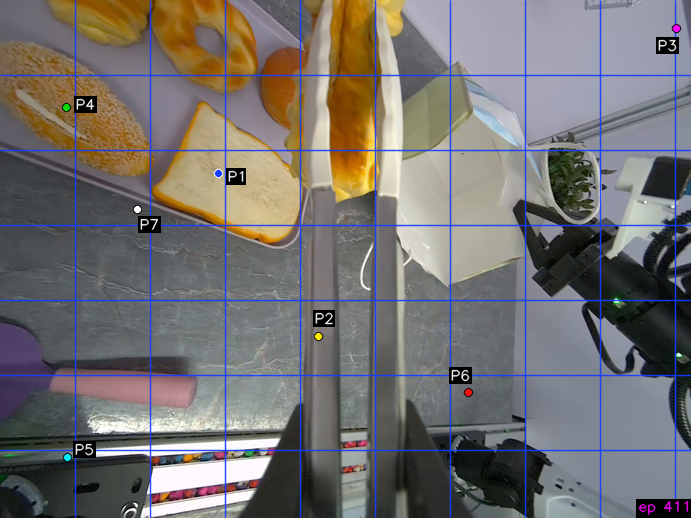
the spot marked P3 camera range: 56.0 centimetres
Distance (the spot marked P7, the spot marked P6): 63.1 centimetres
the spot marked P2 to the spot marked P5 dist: 30.9 centimetres
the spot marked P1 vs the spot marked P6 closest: The spot marked P1
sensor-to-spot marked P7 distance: 28.0 centimetres
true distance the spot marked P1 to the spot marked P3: 89.3 centimetres
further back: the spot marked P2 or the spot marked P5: The spot marked P5
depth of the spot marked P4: 21.6 centimetres
